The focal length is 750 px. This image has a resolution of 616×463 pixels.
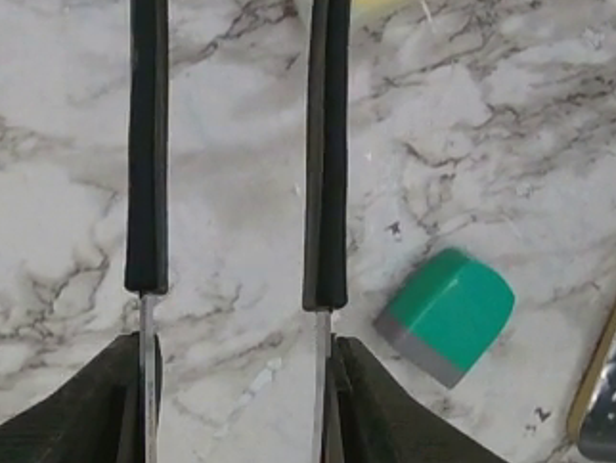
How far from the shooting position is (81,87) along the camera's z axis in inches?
10.56

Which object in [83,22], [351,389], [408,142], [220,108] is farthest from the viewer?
[408,142]

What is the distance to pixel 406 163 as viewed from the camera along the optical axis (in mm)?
315

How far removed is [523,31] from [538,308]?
129 millimetres

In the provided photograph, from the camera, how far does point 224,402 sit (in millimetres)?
326

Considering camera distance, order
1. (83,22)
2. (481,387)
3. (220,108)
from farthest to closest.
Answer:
(481,387) → (220,108) → (83,22)

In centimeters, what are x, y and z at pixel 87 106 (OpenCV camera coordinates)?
(-8.0, -4.5, 27.1)

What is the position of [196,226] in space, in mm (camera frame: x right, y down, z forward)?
(-45, -2, 298)

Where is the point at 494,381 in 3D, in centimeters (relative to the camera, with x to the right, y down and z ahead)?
(9.0, 7.3, 36.6)

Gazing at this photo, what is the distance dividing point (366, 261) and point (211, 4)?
123mm

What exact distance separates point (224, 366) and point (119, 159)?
10.0cm

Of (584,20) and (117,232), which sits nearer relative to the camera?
(117,232)

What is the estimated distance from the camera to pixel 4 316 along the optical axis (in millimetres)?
286

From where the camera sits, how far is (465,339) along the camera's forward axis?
325 mm

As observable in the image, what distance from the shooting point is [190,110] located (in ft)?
0.93

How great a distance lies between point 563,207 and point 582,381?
0.10 meters

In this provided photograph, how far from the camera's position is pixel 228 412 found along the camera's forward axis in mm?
328

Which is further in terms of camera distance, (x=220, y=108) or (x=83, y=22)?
(x=220, y=108)

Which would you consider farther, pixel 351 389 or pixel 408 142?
pixel 408 142

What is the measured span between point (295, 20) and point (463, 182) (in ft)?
0.33

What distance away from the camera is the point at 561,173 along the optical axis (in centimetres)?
33.8

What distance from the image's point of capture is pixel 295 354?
32.9 cm

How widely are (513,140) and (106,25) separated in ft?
0.57
